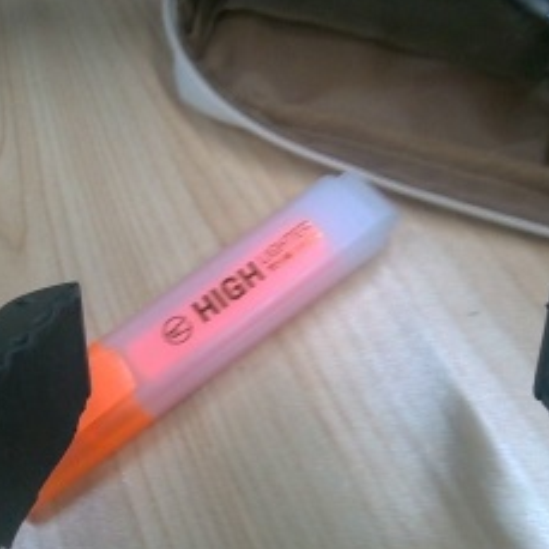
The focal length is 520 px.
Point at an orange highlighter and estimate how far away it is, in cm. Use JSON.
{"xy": [238, 296], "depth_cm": 12.9}
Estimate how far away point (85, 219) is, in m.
0.16
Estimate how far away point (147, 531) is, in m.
0.12
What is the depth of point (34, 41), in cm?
20.0
